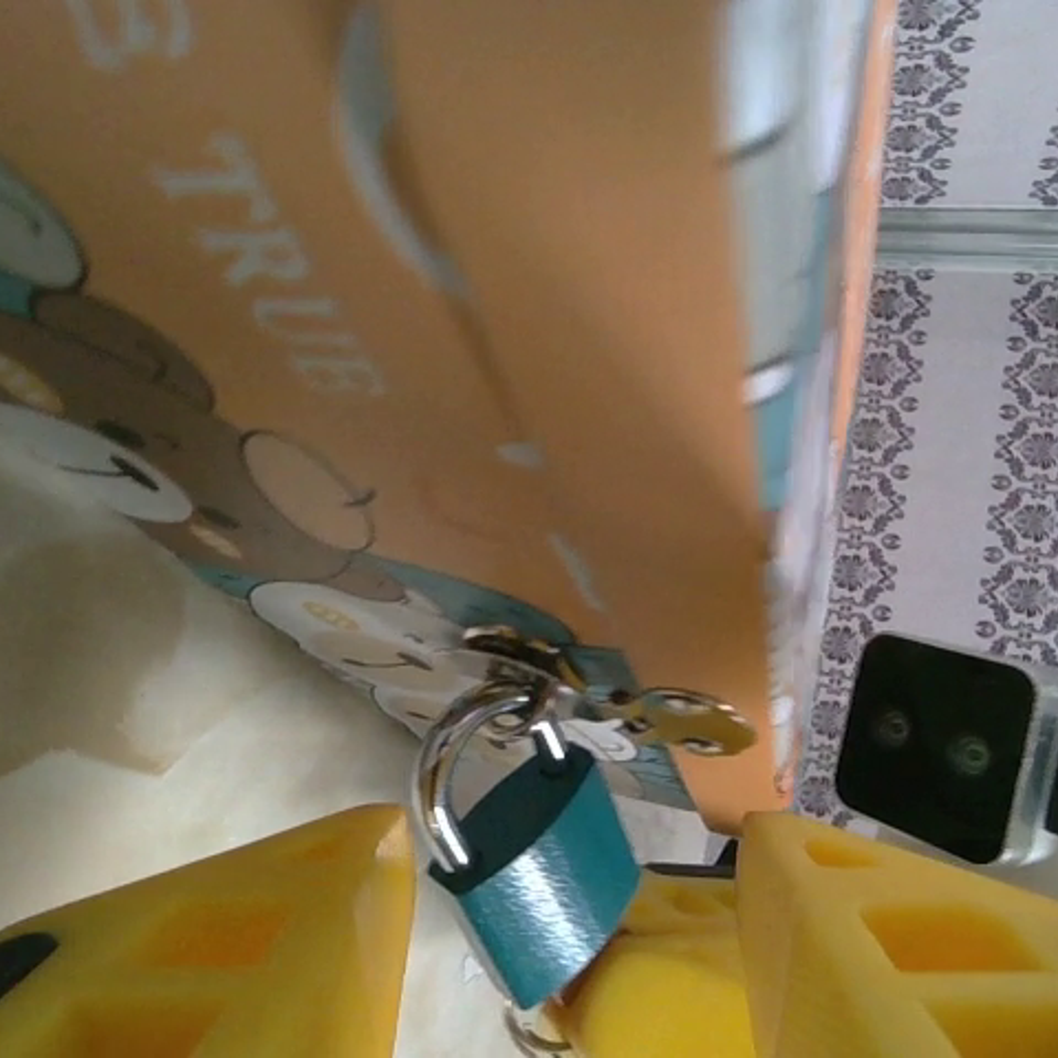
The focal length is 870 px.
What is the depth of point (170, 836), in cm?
11.1
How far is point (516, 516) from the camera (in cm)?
7.0
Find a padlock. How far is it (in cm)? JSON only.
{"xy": [541, 871], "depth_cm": 10.6}
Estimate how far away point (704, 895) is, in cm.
15.5
